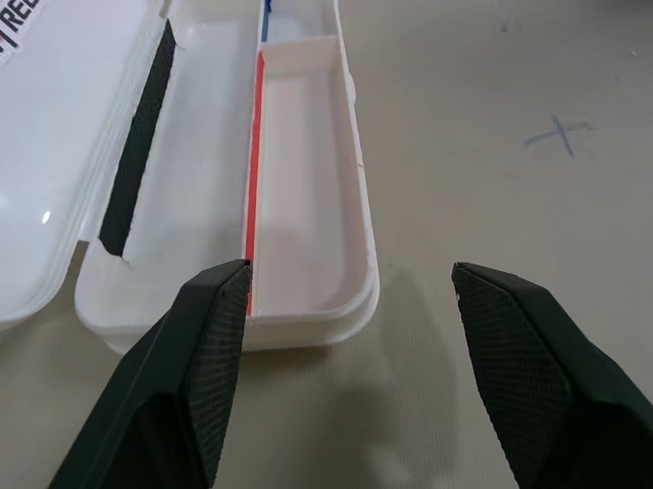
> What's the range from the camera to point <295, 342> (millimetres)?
About 124 millimetres
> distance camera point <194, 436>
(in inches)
About 2.4 inches
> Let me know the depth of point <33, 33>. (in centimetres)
About 13.9 centimetres
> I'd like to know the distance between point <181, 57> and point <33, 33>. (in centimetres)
About 9.0 centimetres
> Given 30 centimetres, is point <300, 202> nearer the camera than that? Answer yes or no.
Yes
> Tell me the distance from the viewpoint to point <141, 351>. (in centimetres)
About 6.4 centimetres
